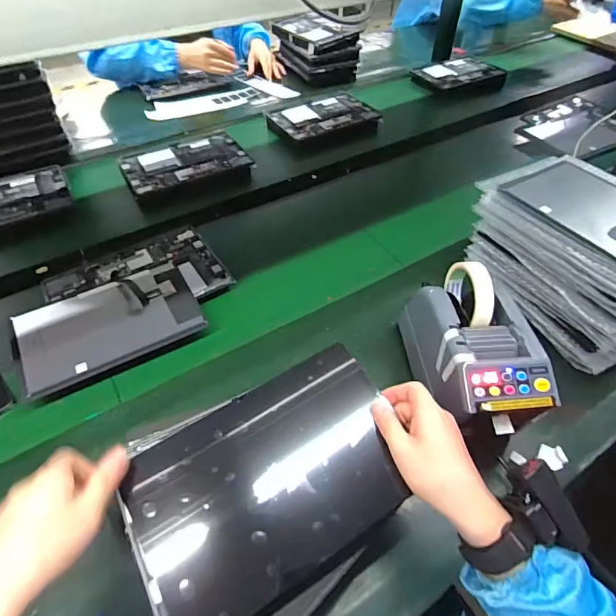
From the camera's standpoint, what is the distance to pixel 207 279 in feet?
2.276

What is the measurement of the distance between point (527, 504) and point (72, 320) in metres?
0.623

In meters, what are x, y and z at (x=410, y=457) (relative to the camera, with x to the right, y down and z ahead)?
(0.091, 0.133, 0.373)

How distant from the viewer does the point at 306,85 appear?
122.8 cm

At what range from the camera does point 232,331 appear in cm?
70.5

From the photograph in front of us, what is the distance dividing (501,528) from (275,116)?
1.012 meters

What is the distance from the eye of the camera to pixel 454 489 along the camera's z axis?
0.354m

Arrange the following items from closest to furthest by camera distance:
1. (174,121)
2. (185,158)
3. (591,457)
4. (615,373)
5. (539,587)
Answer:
(539,587) < (591,457) < (615,373) < (185,158) < (174,121)

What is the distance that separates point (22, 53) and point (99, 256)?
492mm

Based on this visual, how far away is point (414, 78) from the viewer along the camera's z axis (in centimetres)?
128.5

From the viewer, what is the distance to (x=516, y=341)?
49.4cm

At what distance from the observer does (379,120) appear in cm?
108.1

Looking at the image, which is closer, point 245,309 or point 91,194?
point 245,309

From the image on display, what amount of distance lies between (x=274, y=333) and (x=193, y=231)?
26.8 centimetres

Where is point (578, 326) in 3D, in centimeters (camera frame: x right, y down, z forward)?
(38.5, 2.7, 59.6)

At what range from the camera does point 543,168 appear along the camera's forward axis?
0.673 meters

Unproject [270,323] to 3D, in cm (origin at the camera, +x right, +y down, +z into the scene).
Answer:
(-6.2, 2.5, 71.4)

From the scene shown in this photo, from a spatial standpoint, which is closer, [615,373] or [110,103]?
[615,373]

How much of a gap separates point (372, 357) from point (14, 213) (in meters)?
0.713

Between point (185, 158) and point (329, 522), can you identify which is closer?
point (329, 522)

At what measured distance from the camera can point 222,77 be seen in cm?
121.9

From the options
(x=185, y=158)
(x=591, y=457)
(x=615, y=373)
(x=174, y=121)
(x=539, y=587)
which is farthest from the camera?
(x=174, y=121)

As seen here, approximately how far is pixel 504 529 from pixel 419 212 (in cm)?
54.7
